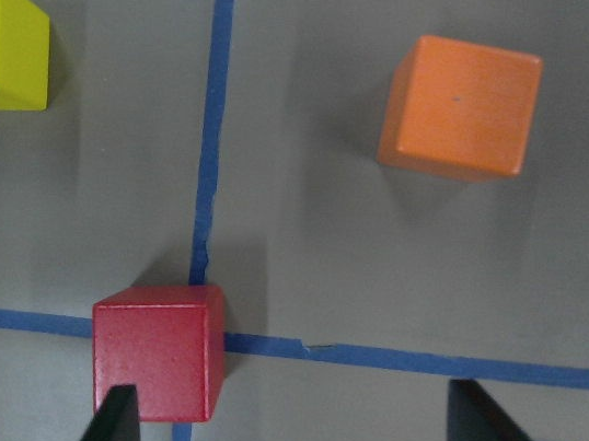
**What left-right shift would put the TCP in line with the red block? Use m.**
Left: 0.05 m

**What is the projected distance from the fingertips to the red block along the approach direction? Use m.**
~0.05 m

